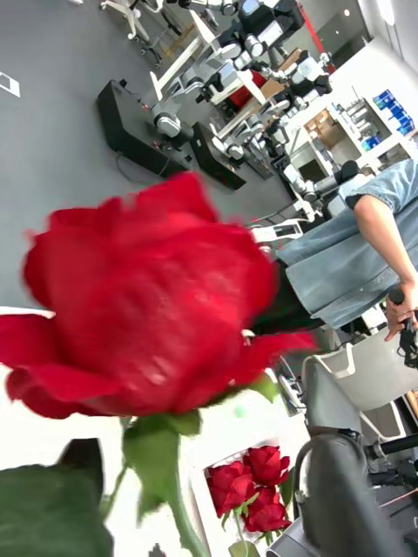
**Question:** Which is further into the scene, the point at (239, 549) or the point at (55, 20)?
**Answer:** point at (55, 20)

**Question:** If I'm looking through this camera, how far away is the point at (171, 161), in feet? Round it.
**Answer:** 9

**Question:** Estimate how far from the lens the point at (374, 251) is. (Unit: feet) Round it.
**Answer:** 4

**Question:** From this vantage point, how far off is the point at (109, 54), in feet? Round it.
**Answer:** 11

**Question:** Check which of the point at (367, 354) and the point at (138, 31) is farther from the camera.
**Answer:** point at (138, 31)

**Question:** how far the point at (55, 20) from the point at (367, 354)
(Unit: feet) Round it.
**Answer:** 11

